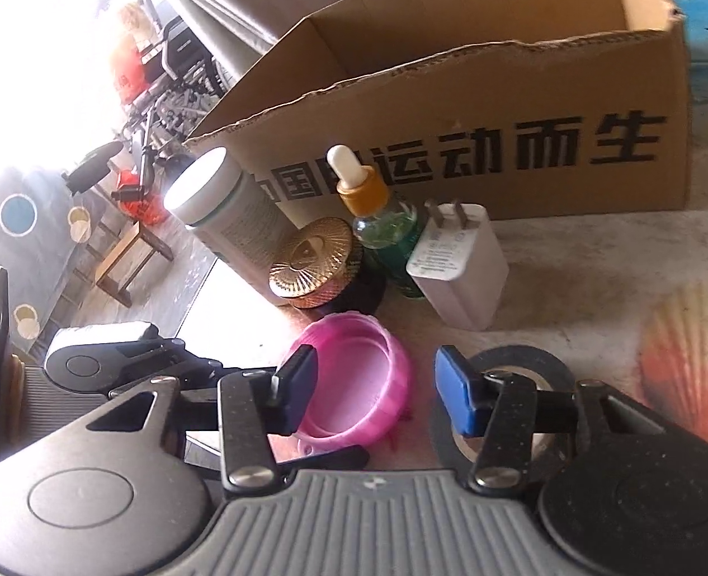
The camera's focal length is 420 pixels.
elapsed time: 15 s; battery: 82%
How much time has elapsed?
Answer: 15 seconds have elapsed.
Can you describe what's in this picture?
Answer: A gripper with blue-tipped fingers reaches toward a table holding a pink lid, a roll of black tape, a white charger plug, a dropper bottle, a gold-topped jar and a white bottle, with a cardboard box behind them.
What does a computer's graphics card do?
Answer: It processes and produces the images that are shown on the screen.
Quick sanity check: the black tape roll at (533, 359) more than 40 cm out from the camera?
Answer: No
Estimate the camera's range to the point at (158, 444). Report lengths in cm.
Answer: 6
Is the point at (225, 192) or is the point at (283, 342) the farther one from the camera?
Answer: point at (283, 342)
